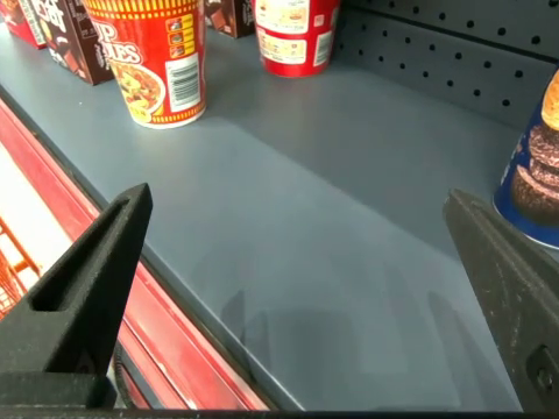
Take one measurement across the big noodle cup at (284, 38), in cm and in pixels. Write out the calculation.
Physical size ~ 7.7 cm
Endpoints: (257, 38), (333, 38)
Size in the image = 333 - 257 = 76 px
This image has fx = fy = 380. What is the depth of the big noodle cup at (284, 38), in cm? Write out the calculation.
Distance = focal length * physical size / size in the image = 380 * 7.7 / 76 = 38.5 cm
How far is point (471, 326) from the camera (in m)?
0.177
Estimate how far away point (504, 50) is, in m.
0.316
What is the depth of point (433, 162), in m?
0.260
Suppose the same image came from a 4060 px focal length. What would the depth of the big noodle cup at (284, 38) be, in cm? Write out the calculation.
Distance = focal length * physical size / size in the image = 4060 * 7.7 / 76 = 411.3 cm
